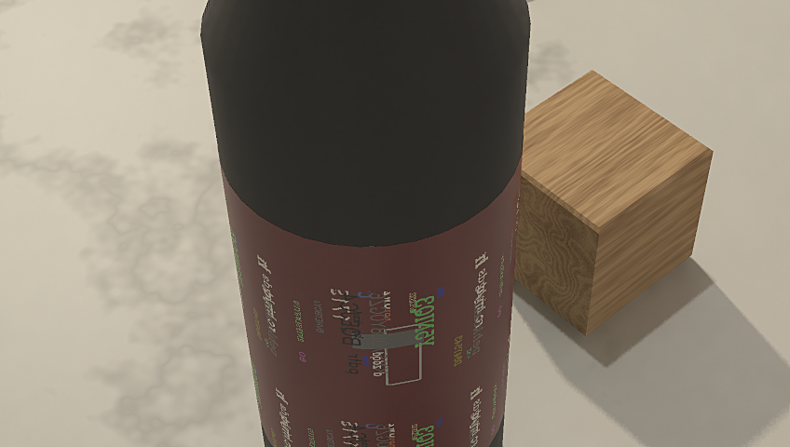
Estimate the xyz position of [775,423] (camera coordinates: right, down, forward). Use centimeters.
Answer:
(12.7, 6.6, 47.2)

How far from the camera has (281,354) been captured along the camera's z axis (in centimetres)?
37.4

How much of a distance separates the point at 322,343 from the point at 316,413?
34 mm

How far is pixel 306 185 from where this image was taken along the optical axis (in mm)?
317

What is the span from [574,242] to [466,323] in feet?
0.385

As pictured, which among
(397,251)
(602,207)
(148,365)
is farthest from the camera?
(148,365)

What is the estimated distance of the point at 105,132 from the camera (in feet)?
1.875

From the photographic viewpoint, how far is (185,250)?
1.733 feet

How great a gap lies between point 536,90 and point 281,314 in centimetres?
25.3

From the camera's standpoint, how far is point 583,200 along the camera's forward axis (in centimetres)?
46.5

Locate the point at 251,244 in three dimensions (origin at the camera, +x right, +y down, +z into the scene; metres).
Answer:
(-0.035, 0.005, 0.348)

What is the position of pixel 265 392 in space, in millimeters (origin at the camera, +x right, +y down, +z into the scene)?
(-37, 48, 401)

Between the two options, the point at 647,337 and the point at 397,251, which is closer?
the point at 397,251

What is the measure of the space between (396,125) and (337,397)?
0.330 ft

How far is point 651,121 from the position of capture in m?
0.489

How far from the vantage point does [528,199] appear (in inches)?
18.86

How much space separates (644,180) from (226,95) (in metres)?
0.198

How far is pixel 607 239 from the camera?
463 mm

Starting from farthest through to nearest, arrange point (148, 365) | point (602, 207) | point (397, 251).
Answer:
point (148, 365) → point (602, 207) → point (397, 251)

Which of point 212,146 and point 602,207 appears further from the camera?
point 212,146

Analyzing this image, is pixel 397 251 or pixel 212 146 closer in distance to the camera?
pixel 397 251

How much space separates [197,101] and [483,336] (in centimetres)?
24.7

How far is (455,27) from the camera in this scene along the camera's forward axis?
298 mm
